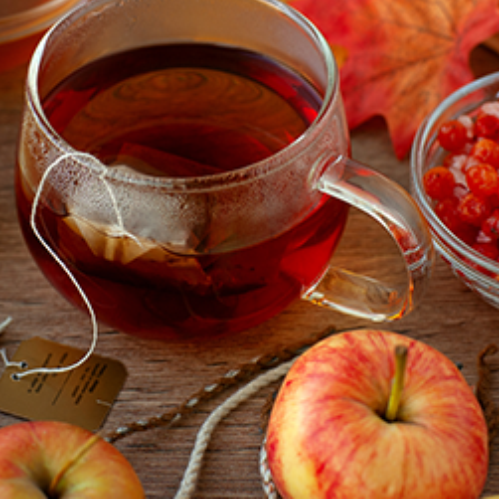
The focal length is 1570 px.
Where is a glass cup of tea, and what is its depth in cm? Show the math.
Pixel: (199, 167)
Edge pixels: (32, 56), (410, 307)
Apparent span = √((410 - 32)² + (307 - 56)²) = 454 px
True span ≈ 12.6 cm
Distance = focal length · true span / apparent span = 1570 · 12.6 / 454 = 43.6 cm
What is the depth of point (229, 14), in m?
0.454
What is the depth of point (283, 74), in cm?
45.7
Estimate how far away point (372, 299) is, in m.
0.444
